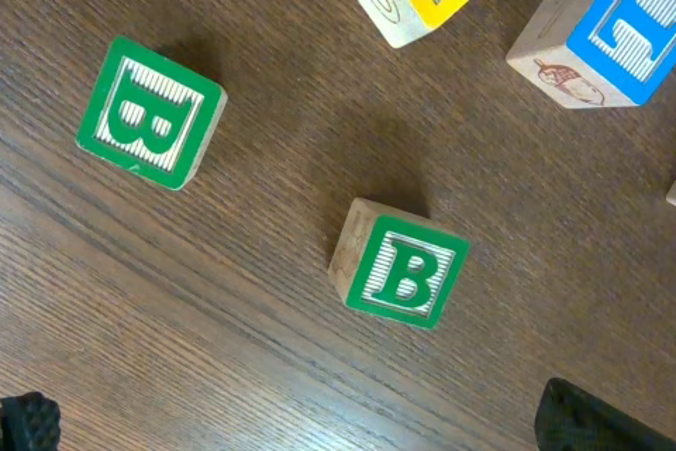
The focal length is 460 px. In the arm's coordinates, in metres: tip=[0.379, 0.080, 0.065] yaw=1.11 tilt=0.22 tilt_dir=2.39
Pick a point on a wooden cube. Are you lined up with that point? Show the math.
Wooden cube: at (406, 20)
Where the gripper would land: (269, 298)
Error right in the image ≈ 0.036 m
Error up in the image ≈ 0.088 m
Image right, in the arm's axes = (cos(yaw), sin(yaw)) = (cos(1.11), sin(1.11)) = (0.445, 0.896)
Image up, in the arm's axes = (-sin(yaw), cos(yaw)) = (-0.896, 0.445)
Move = error right · image right + error up · image up = 0.036 · (0.445, 0.896) + 0.088 · (-0.896, 0.445) = (-0.063, 0.071) m
New position = tip + move = (0.379, 0.080) + (-0.063, 0.071) = (0.316, 0.151) m
Length of the move = √((-0.063)² + 0.071²) = 0.095 m
Lined up (within 0.02 m)? 0.095 ≥ 0.02, so no
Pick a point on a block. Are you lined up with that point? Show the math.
Block: at (157, 104)
Where the gripper would land: (269, 298)
Error right in the image ≈ -0.031 m
Error up in the image ≈ 0.064 m
Image right, in the arm's axes = (cos(yaw), sin(yaw)) = (cos(1.11), sin(1.11)) = (0.445, 0.896)
Image up, in the arm's axes = (-sin(yaw), cos(yaw)) = (-0.896, 0.445)
Move = error right · image right + error up · image up = -0.031 · (0.445, 0.896) + 0.064 · (-0.896, 0.445) = (-0.071, 0.001) m
New position = tip + move = (0.379, 0.080) + (-0.071, 0.001) = (0.308, 0.081) m
Length of the move = √((-0.071)² + 0.001²) = 0.071 m
Lined up (within 0.02 m)? 0.071 ≥ 0.02, so no
